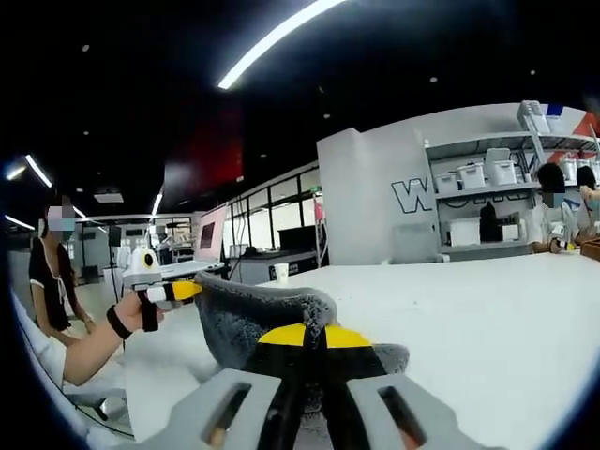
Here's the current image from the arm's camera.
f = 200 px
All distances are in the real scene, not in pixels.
> The point at (327, 157) and the point at (285, 205): distance?
1.93 m
> Guess how far the point at (327, 157) is from the lens.
3.00 m
> Is the point at (409, 127) out past 1 m from the camera? Yes or no?
yes
> Who's farther from the camera here, the point at (372, 239) or the point at (235, 337)?
the point at (372, 239)
> Estimate the camera's range to the point at (272, 361).
0.07 m
